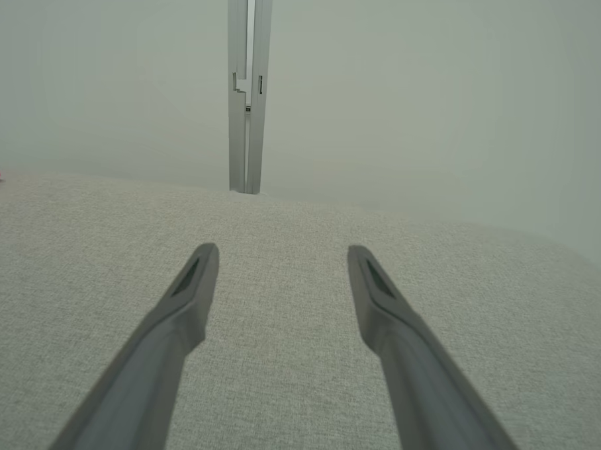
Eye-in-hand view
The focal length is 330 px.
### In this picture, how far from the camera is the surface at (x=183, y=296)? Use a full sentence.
In this image, the depth of the surface at (x=183, y=296) is roughly 8.1 centimetres.

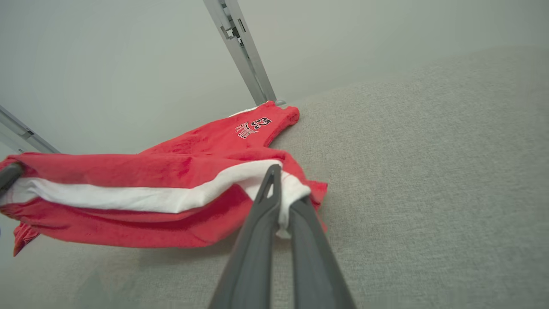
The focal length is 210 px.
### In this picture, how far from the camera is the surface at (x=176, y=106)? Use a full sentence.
In this image, the depth of the surface at (x=176, y=106) is roughly 75.8 centimetres.

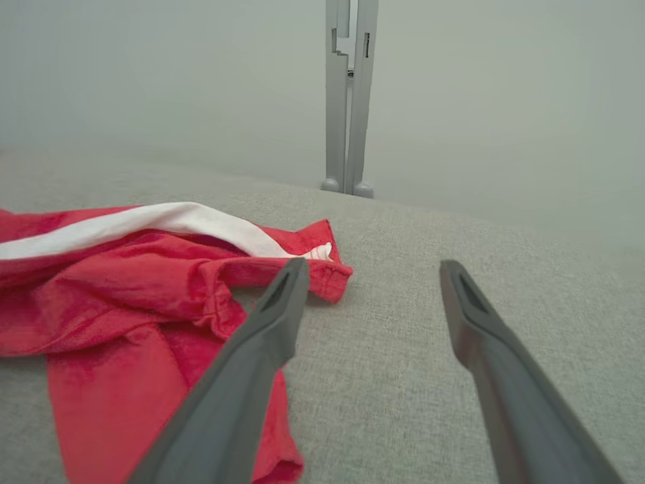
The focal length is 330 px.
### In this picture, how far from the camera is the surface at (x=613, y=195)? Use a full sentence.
In this image, the depth of the surface at (x=613, y=195) is roughly 53.7 centimetres.

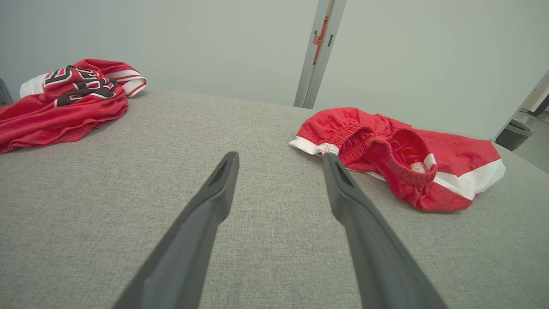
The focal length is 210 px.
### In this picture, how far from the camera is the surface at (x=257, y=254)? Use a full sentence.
In this image, the depth of the surface at (x=257, y=254) is roughly 18.1 centimetres.

